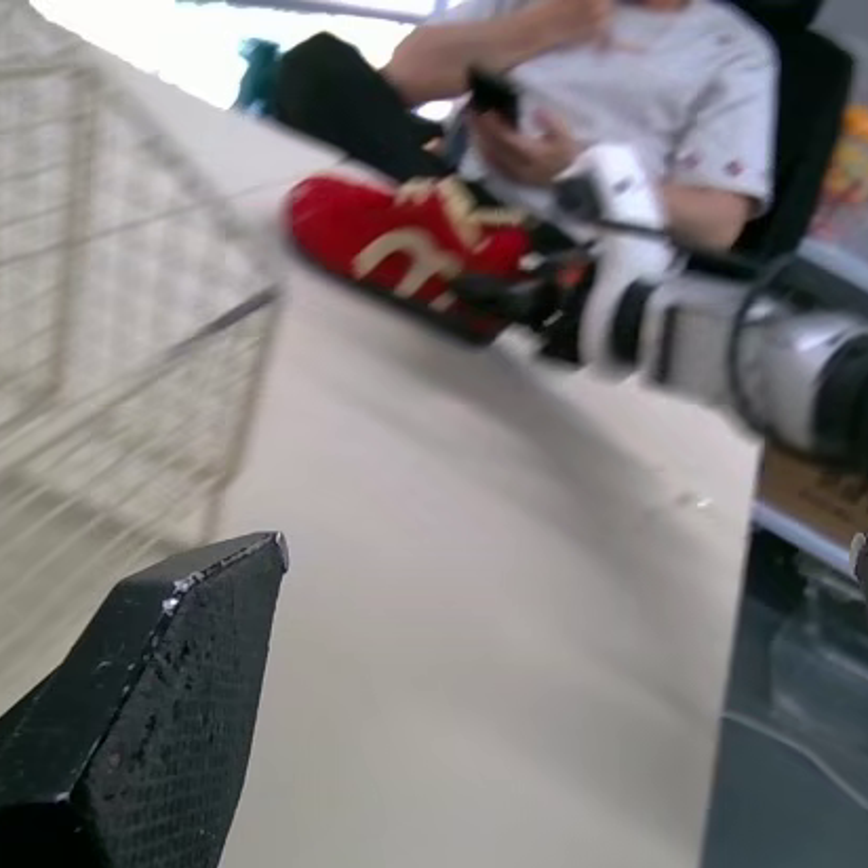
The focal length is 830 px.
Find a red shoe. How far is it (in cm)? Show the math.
Location: (403, 241)
Endpoints: (382, 293), (435, 180)
Apparent span = √((435 − 382)² + (293 − 180)²) = 125 px
Real span ≈ 7.0 cm
Depth = focal length × real span / apparent span = 830 × 7.0 / 125 = 46.5 cm
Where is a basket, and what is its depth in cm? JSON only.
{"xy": [47, 310], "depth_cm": 26.8}
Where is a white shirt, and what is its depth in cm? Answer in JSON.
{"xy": [679, 89], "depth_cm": 118.4}
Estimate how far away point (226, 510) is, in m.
0.318
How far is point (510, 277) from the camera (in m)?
0.461
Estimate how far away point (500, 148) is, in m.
1.081
